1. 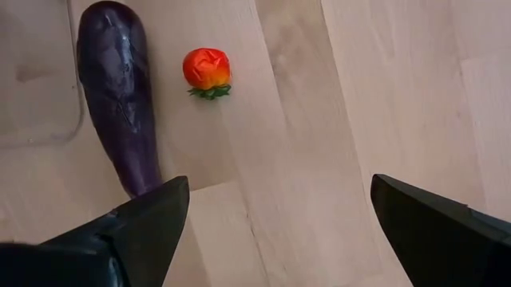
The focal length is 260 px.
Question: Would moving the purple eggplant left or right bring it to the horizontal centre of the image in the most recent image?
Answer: right

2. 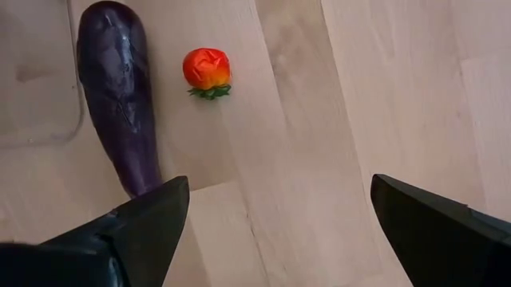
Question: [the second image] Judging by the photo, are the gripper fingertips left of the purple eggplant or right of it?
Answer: right

